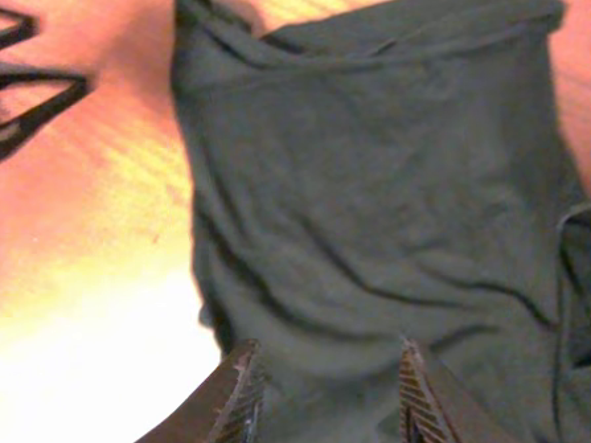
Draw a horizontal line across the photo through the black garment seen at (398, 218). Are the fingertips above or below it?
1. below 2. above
1. below
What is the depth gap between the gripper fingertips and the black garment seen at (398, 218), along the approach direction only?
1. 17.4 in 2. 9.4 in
2. 9.4 in
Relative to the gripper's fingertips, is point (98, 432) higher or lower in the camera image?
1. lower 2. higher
1. lower
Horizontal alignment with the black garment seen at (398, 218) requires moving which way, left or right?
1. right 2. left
1. right
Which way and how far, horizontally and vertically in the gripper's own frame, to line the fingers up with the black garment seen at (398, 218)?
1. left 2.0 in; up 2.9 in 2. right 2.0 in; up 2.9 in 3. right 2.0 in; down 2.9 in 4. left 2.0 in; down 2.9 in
3. right 2.0 in; down 2.9 in
